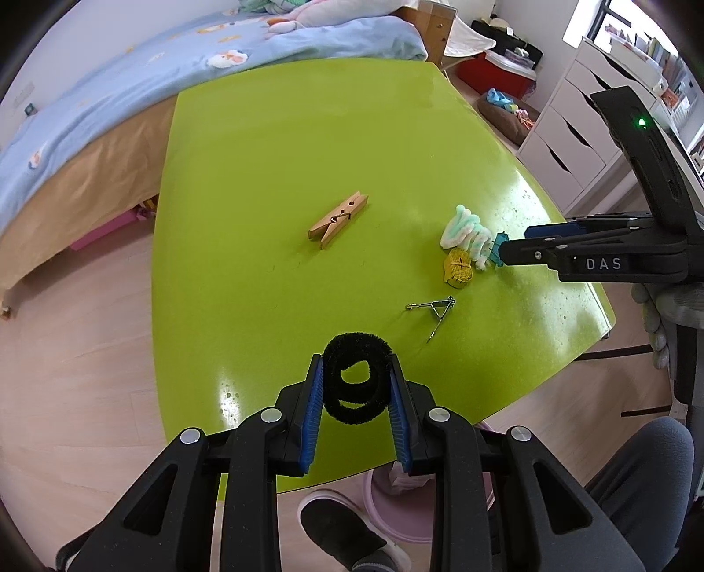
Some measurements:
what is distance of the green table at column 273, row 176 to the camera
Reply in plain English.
Relative to the camera, the green table at column 273, row 176 sits at a depth of 227 millimetres.
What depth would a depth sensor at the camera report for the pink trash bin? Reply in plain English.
Looking through the camera, the pink trash bin is about 371 millimetres away.
